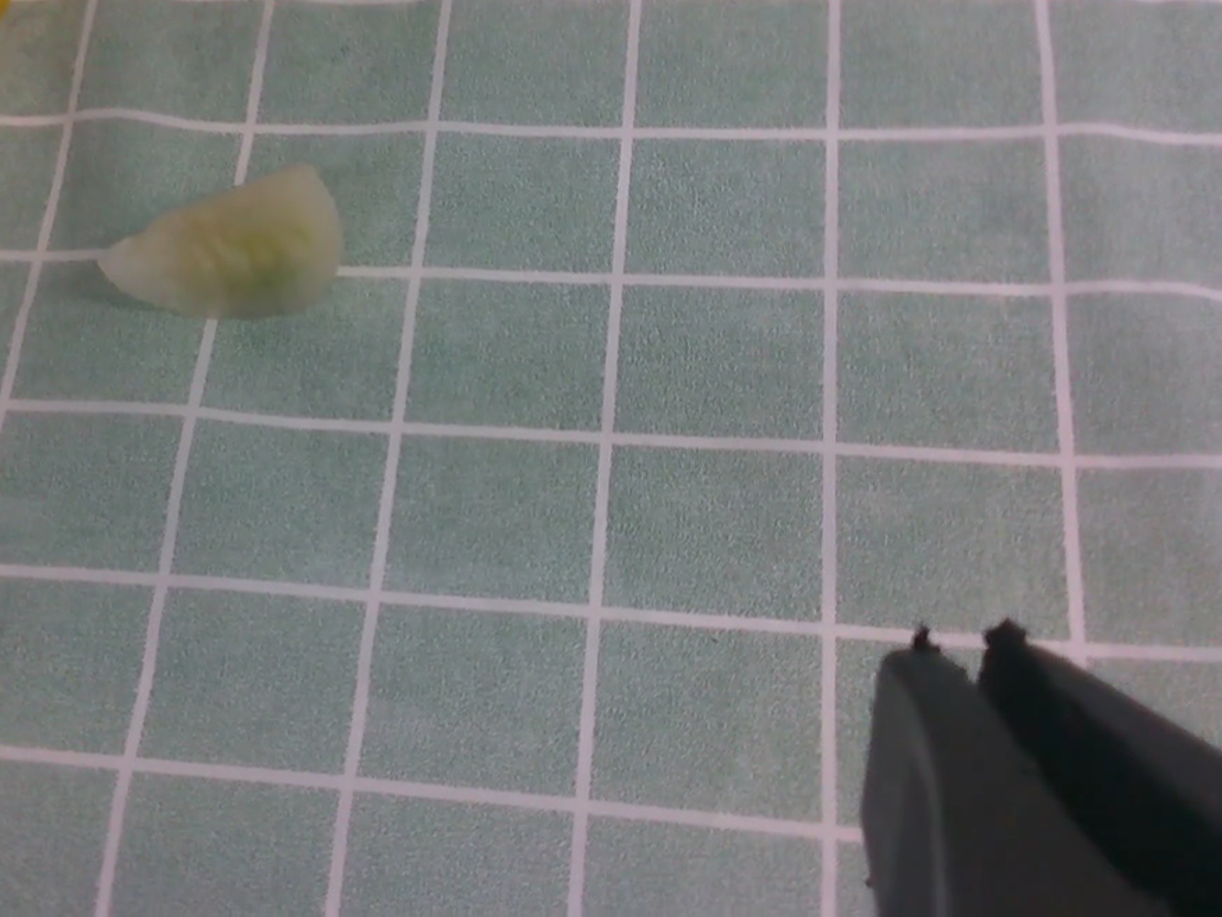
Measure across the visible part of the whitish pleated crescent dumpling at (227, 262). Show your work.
True size ≈ 3.0 cm
Endpoints: (204, 199), (247, 317)
Size in pixels = sqrt((247 - 204)^2 + (317 - 199)^2) = 126 px
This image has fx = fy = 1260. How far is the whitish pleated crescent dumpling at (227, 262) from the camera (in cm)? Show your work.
Depth = focal length * true size / size in pixels = 1260 * 3.0 / 126 = 30.0 cm
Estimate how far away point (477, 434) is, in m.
0.291
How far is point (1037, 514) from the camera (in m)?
0.267
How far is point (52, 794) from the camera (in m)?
0.276
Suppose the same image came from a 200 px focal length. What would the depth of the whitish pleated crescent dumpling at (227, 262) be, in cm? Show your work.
Depth = focal length * true size / size in pixels = 200 * 3.0 / 126 = 4.8 cm
